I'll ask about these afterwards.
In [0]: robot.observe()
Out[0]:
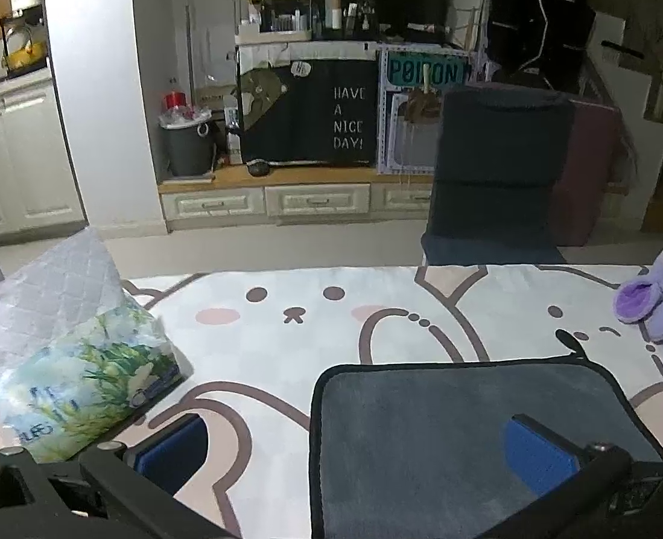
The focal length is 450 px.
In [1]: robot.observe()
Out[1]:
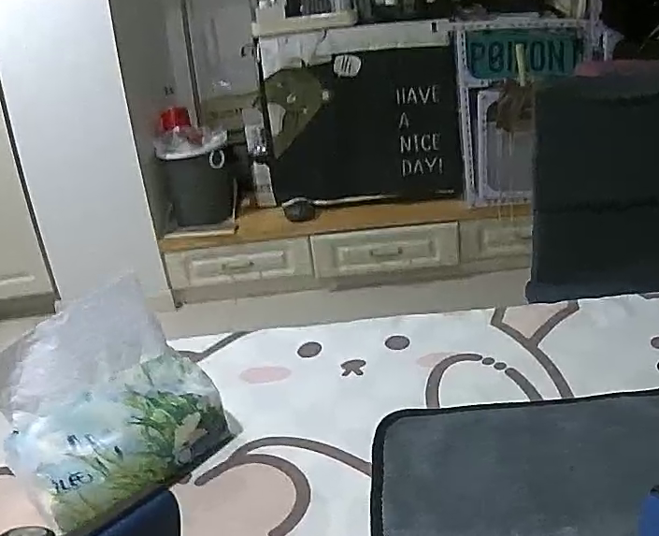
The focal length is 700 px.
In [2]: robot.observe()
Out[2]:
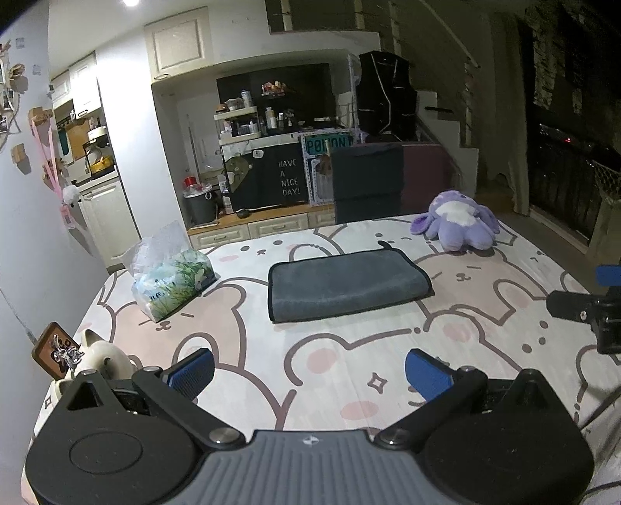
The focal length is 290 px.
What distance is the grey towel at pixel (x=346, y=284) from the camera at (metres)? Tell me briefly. Roughly 0.54 meters.
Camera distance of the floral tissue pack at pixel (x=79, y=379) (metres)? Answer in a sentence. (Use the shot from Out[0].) It's about 0.31 meters away.
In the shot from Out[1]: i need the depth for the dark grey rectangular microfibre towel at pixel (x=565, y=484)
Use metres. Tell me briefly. 0.46 meters.
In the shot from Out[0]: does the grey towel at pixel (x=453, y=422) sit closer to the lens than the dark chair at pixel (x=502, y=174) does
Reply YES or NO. YES
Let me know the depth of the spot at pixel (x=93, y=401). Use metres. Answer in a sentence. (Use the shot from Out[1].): The spot at pixel (x=93, y=401) sits about 0.50 meters away.
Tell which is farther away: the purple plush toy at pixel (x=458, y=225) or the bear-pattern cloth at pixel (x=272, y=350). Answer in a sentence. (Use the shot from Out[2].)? The purple plush toy is the farther one.
